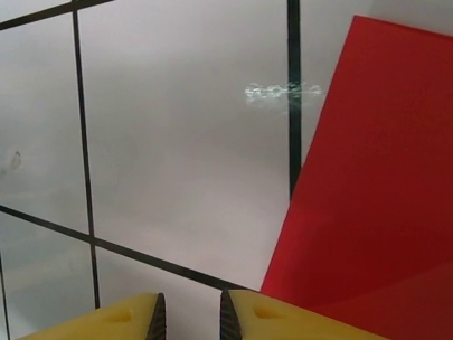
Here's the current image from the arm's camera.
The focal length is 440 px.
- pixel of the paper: 420,215
